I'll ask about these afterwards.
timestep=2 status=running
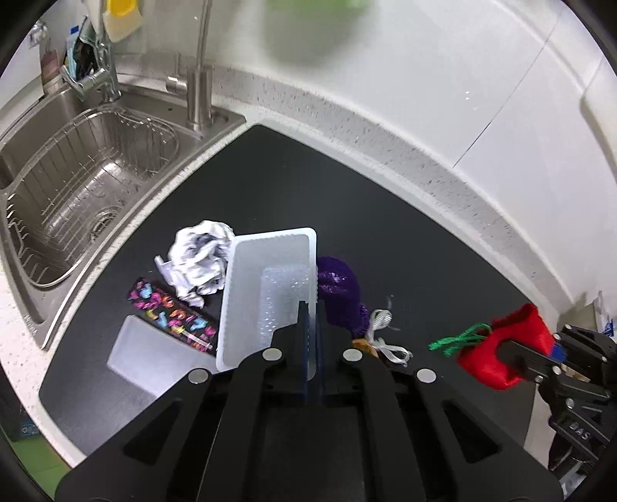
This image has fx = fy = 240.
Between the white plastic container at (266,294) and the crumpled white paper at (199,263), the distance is 5.2 cm.
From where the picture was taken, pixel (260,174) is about 25.9 cm away.
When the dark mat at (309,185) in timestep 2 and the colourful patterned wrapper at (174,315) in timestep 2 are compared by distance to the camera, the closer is the colourful patterned wrapper.
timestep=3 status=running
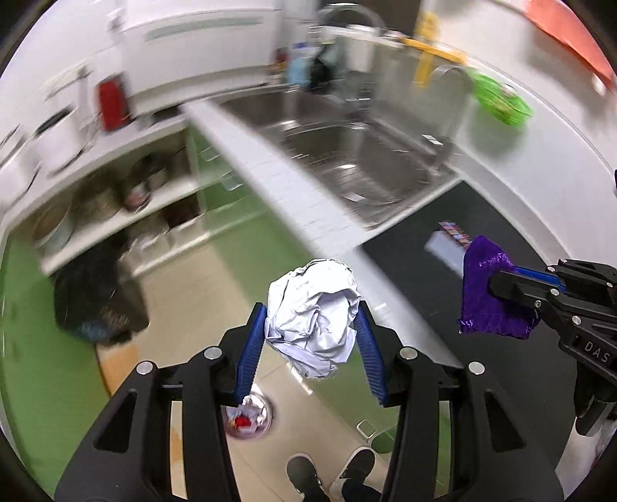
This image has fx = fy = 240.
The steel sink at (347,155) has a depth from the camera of 67.3 cm.
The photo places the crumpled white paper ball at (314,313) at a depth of 10.3 cm.
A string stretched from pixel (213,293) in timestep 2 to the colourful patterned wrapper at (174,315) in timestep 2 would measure 4.2 cm.
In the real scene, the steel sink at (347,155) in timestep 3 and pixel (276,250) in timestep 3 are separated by 39.8 cm, point to point.
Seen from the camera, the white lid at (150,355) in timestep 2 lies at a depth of 13.4 cm.
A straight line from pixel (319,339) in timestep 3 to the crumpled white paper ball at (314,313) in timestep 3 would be 1.2 cm long.
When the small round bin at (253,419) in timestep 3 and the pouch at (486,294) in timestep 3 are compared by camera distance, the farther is the small round bin.
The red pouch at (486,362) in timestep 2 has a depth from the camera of 10.8 cm.
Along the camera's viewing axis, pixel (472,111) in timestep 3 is 44.0 cm out.
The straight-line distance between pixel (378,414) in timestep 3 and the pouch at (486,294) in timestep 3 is 49.6 cm.
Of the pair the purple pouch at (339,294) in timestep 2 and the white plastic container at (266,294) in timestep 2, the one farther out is the purple pouch.
